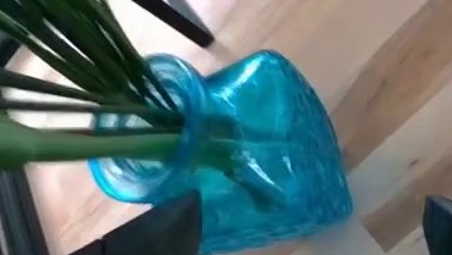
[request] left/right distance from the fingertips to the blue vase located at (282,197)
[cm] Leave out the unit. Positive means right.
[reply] -1.1
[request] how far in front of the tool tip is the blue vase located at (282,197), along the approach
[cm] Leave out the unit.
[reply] 3.3
